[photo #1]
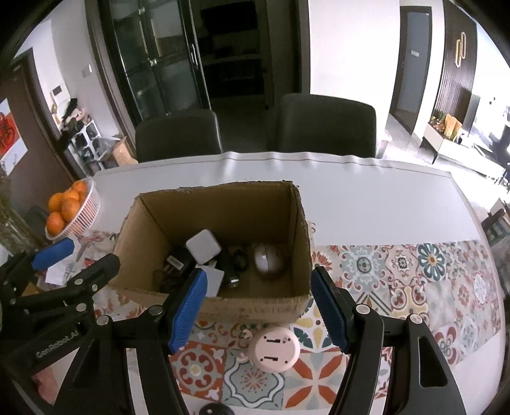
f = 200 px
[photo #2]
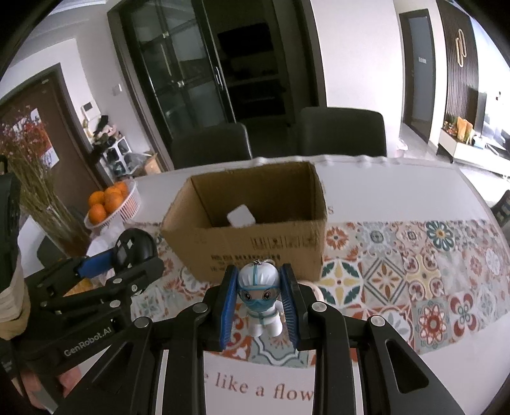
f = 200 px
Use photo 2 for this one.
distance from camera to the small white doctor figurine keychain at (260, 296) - 10.2 centimeters
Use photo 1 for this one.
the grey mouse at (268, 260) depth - 30.4 centimeters
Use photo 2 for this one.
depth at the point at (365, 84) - 95.4 centimeters
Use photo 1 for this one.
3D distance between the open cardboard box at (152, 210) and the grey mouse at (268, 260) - 20.2 centimeters
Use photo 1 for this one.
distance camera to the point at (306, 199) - 42.3 centimeters
